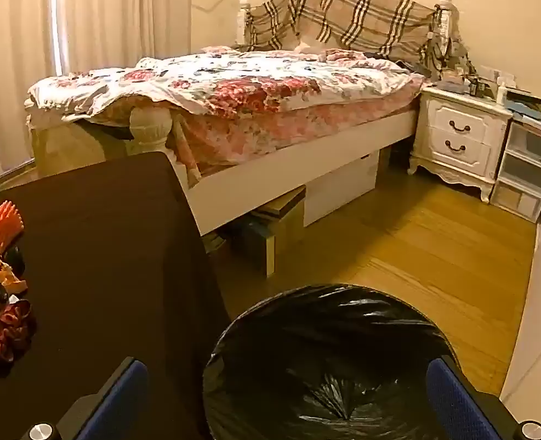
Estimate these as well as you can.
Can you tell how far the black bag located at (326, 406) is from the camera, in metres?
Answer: 0.366 metres.
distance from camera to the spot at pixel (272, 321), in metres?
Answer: 0.382 metres.
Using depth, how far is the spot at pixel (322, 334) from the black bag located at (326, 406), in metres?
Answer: 0.093 metres.
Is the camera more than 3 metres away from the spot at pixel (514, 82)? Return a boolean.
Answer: False
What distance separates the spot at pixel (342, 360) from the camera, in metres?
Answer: 0.407 metres.
